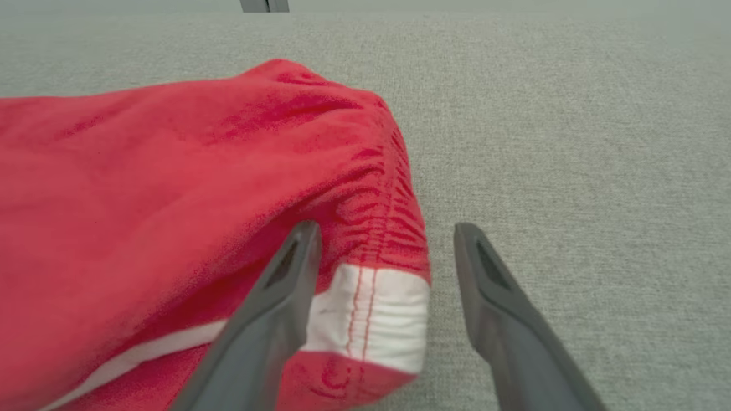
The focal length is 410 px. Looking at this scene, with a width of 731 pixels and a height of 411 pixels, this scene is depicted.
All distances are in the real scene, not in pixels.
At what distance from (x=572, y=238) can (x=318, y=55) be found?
7.77 inches

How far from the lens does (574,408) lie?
0.065 metres

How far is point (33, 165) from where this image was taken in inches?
6.16

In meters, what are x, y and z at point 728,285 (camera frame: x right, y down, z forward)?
(0.138, 0.031, 0.153)

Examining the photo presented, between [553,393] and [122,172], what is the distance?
0.511ft

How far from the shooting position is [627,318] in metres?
0.146

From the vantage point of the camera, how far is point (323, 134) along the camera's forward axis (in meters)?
0.138

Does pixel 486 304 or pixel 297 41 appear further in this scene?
pixel 297 41

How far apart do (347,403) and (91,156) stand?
0.131 metres

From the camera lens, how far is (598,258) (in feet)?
0.533

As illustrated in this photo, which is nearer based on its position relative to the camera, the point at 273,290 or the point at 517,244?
the point at 273,290

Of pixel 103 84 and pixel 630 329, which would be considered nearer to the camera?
pixel 630 329

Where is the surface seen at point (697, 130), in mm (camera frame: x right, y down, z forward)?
(181, -41, 218)

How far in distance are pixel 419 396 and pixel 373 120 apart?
0.297 feet

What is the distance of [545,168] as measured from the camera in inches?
7.73

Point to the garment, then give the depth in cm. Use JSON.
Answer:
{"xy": [131, 177], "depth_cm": 15.3}

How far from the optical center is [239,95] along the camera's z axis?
15.1cm

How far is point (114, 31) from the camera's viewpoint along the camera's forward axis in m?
0.327
